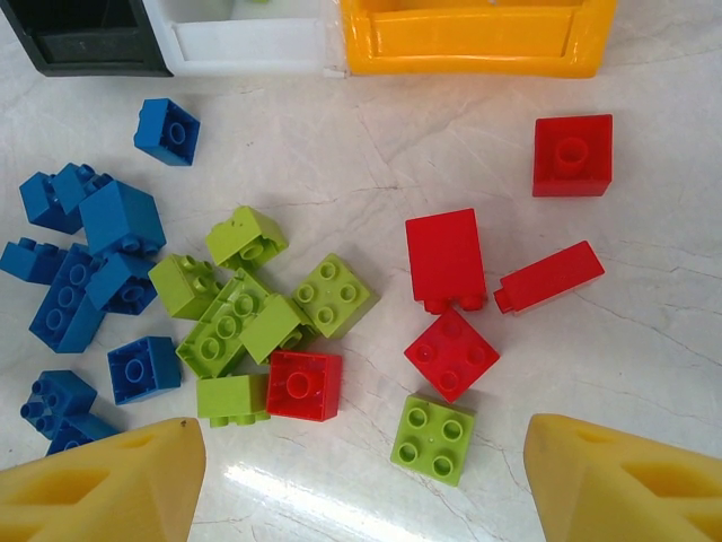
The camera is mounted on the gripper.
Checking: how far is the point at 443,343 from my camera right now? 205 millimeters
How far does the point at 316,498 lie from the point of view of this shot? 229 millimeters
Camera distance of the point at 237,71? 258 millimeters
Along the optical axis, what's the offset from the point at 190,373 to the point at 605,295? -63 millimeters
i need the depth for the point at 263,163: 276 millimeters
